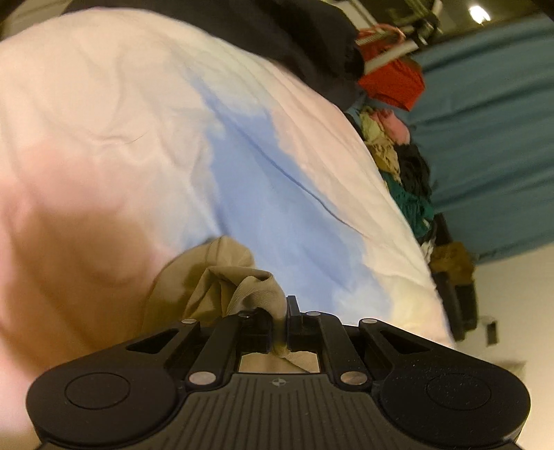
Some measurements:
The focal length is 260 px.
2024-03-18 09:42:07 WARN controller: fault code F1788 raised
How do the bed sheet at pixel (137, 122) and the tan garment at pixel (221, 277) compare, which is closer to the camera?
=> The tan garment.
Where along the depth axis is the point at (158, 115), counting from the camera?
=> 186 mm.
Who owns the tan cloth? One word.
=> Unknown.
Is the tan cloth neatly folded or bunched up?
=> It is bunched up.
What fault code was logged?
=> The logged fault code was F1788.
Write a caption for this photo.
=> A black gripper reaches for a crumpled tan cloth on a white and blue sheet.
